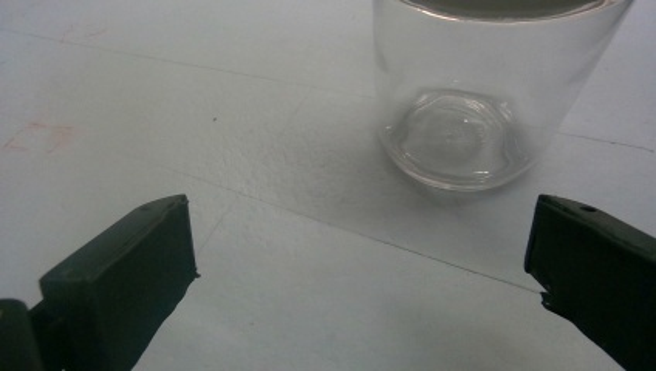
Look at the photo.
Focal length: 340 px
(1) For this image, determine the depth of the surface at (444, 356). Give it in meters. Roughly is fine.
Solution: 0.13 meters
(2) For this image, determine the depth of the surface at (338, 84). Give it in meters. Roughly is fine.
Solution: 0.23 meters
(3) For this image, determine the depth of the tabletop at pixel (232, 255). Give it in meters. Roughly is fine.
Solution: 0.16 meters
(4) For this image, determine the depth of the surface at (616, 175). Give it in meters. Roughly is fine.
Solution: 0.16 meters
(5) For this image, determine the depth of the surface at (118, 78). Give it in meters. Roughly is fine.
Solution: 0.27 meters
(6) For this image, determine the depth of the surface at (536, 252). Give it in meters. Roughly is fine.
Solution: 0.09 meters
